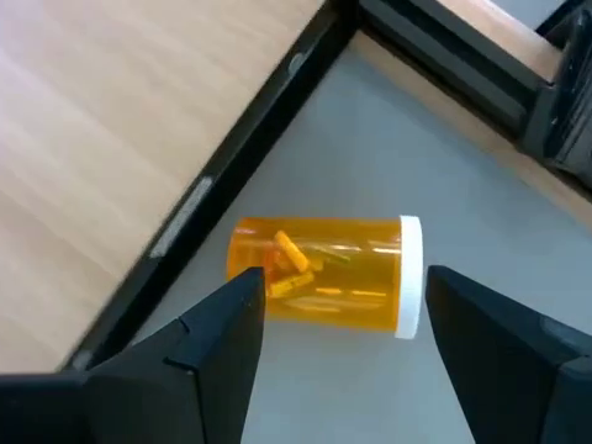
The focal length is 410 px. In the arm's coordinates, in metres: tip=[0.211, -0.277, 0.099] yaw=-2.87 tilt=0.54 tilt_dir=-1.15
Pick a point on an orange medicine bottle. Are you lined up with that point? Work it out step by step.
Orange medicine bottle: at (326, 276)
Going straight down, the gripper lands at: (355, 289)
Gap right in the image ≈ -0.009 m
Gap up in the image ≈ 0.005 m
Image right, in the arm's axes = (cos(yaw), sin(yaw)) = (cos(-2.87), sin(-2.87)) = (-0.963, -0.268)
Image up, in the arm's axes = (-sin(yaw), cos(yaw)) = (0.268, -0.963)
Move = gap right · image right + gap up · image up = -0.009 · (-0.963, -0.268) + 0.005 · (0.268, -0.963) = (0.010, -0.002) m
Target = tip + move = (0.211, -0.277) + (0.010, -0.002) = (0.221, -0.279) m
Length of the move = √(0.010² + (-0.002)²) = 0.010 m
Lined up (within 0.02 m)? 0.010 < 0.02, so yes
